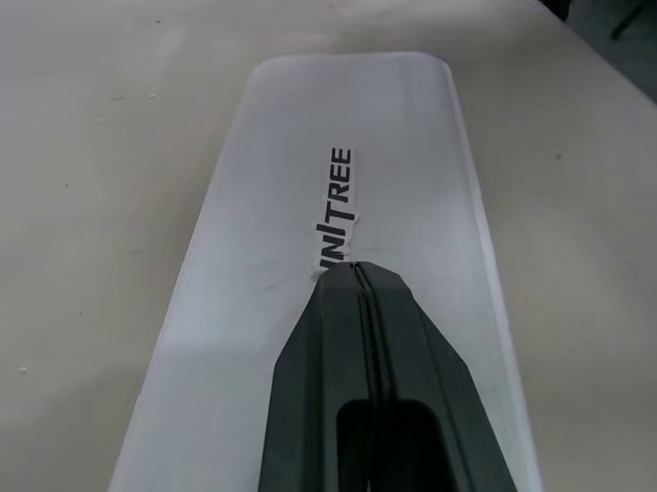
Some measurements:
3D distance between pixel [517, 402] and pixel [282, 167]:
9 centimeters
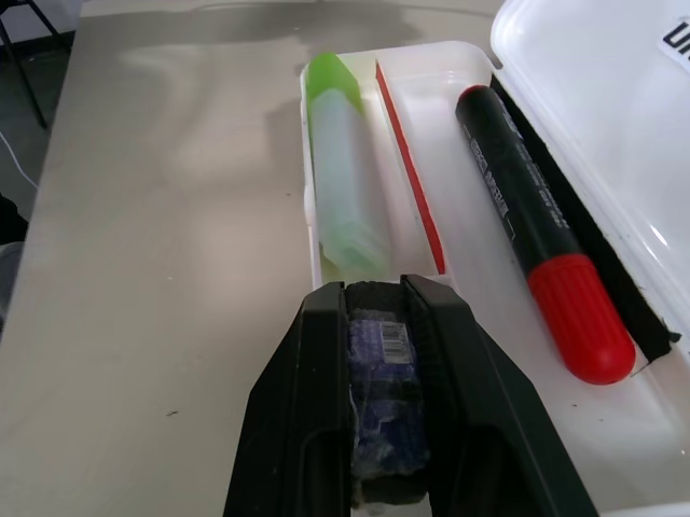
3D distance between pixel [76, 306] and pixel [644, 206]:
20 centimeters
